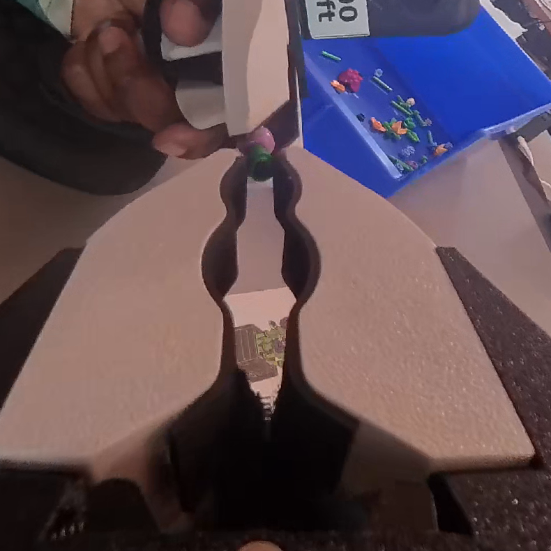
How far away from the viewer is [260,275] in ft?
0.93

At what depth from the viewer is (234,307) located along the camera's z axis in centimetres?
26.0

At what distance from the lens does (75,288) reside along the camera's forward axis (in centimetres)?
8.7

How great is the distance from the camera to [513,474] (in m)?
0.07

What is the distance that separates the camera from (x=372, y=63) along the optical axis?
0.53 meters

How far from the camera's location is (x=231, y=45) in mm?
144

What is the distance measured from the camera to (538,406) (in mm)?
74

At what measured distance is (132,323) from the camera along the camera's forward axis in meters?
0.08

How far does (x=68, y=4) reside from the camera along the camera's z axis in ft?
0.70

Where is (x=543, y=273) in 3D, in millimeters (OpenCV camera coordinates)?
(242, -8, 517)
